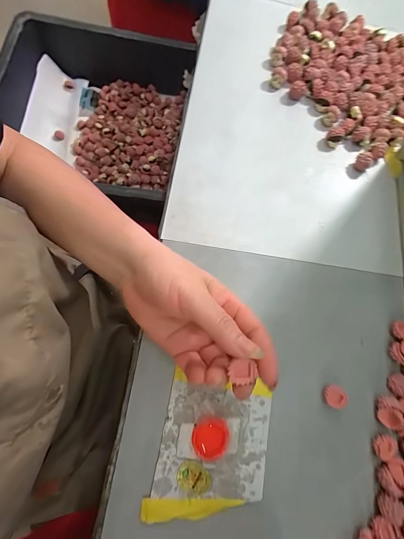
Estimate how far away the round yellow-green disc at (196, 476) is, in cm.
20.1
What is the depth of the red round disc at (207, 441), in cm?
20.8
